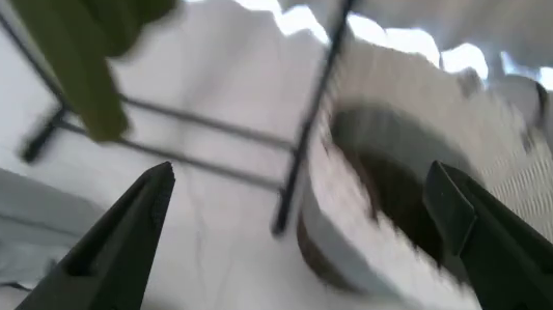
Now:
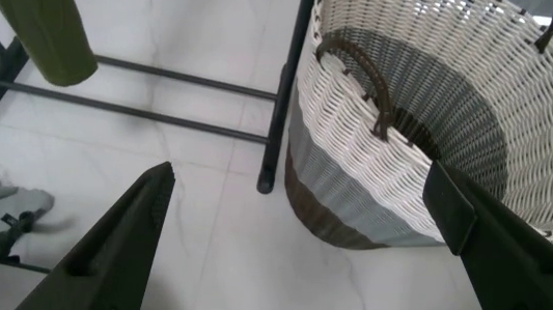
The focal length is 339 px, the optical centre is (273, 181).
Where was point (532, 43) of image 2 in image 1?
[519, 134]
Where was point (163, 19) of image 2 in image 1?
[197, 67]
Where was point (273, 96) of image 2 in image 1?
[288, 147]
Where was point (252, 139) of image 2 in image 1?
[268, 183]
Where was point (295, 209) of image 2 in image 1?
[304, 256]
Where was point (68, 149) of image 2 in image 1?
[107, 185]
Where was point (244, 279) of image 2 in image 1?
out of view
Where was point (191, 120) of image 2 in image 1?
[216, 164]
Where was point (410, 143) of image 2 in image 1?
[395, 230]
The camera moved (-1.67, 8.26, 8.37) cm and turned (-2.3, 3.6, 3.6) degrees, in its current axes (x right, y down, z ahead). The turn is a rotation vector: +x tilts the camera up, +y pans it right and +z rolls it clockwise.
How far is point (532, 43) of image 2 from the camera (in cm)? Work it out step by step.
Match in image 1: (519, 134)
Lens distortion: too large to triangulate
Depth by eye ≈ 49.8 cm
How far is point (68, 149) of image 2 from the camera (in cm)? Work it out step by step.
Match in image 1: (107, 185)
Lens distortion: small
Without the rotation = (107, 185) rotated by (2.3, -3.6, -3.6) degrees = (80, 183)
Shift in y = 183 - 149 = 34 px
Pixels from centre = 183 - 181 = 2 px
Depth = (focal length * move down - pixels from centre * move ahead) / shift = (339 * 8.26 - 2 * 8.37) / 34 = (2800.14 - 16.74) / 34 = 2783.4 / 34 = 81.9 cm
